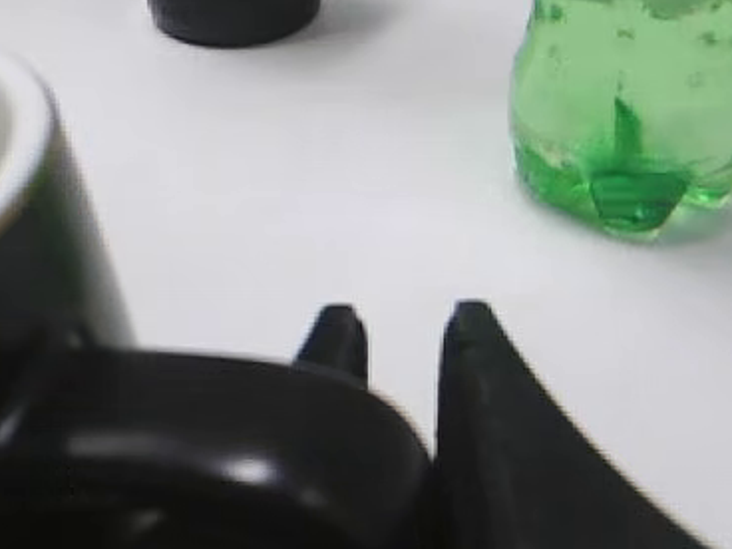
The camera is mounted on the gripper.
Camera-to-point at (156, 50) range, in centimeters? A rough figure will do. 31
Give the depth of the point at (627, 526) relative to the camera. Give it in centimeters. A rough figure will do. 8
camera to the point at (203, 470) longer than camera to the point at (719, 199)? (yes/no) no
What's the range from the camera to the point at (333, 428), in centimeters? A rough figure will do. 8
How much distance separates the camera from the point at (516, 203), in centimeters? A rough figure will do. 24
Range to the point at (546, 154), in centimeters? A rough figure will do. 23
